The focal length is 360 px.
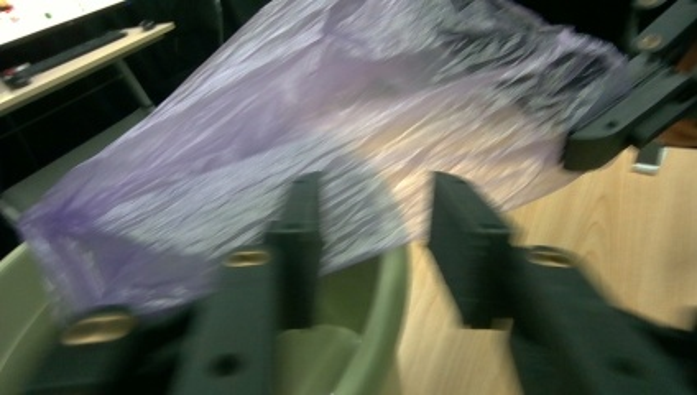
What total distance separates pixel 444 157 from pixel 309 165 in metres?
0.046

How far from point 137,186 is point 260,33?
83 millimetres

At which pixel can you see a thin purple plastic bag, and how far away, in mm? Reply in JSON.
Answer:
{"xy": [327, 99], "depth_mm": 139}

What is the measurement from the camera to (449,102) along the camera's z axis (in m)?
0.132

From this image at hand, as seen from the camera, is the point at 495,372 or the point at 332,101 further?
the point at 495,372

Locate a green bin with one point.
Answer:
(387,329)

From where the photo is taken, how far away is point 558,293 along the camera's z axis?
61 mm

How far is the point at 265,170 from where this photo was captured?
0.124 meters

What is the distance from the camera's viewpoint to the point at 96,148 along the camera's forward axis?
1.720 m

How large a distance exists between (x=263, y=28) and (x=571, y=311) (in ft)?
0.514

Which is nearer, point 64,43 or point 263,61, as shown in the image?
point 263,61

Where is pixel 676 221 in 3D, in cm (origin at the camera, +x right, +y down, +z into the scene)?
(30.5, 2.2, 32.9)

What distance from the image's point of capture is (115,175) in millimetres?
144

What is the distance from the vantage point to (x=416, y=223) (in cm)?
10.8

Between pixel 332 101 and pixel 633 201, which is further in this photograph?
pixel 633 201

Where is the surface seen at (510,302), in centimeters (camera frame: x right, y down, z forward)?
(3.2, 2.0, 7.0)

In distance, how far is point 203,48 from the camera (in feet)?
6.818

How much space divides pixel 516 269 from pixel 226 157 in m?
0.105

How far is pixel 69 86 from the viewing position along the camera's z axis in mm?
1666
